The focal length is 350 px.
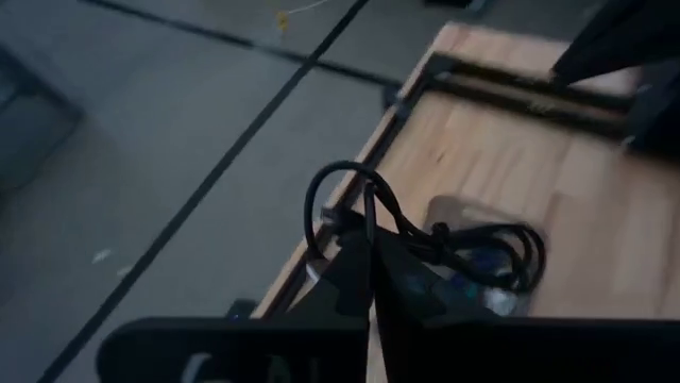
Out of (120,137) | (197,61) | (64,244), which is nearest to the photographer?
(64,244)

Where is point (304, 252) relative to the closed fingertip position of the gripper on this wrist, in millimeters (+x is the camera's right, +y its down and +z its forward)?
(-65, 64, 388)

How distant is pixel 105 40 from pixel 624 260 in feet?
11.053

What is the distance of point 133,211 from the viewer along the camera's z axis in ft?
5.726

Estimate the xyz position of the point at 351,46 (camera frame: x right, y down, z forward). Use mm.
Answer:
(52, -913, 2111)

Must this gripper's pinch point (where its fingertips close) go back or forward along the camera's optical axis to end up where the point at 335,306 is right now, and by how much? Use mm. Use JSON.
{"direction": "back", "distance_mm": 47}

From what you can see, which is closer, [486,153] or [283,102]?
[486,153]

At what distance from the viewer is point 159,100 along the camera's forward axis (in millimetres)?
2164

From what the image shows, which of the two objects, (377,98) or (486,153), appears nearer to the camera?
(486,153)

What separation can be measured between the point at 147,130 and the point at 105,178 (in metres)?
0.359

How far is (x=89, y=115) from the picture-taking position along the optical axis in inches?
87.23

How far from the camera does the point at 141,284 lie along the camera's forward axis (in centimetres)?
152.0

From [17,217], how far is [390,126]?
7.499 feet

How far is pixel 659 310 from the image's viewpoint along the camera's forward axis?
0.393 meters

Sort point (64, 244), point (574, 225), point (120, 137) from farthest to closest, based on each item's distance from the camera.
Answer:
point (120, 137) > point (64, 244) > point (574, 225)

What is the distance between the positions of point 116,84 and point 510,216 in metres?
2.700

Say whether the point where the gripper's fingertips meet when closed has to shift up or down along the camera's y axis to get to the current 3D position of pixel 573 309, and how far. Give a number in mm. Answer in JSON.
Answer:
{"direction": "down", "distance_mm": 118}

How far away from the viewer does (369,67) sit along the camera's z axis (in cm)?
198.5

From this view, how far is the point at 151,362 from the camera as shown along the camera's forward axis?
1.34 inches

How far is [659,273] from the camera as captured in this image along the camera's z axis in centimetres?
41.1

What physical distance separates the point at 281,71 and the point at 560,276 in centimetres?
197.8

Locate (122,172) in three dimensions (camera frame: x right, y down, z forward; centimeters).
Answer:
(-122.3, -12.2, 189.9)

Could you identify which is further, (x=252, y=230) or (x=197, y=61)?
(x=197, y=61)

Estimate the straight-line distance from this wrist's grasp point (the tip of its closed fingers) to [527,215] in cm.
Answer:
44.3

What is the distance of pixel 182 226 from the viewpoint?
1.642 meters

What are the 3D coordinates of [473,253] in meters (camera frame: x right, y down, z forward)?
(0.167, 0.075, 0.440)

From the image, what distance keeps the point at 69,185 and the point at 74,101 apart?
0.759 metres
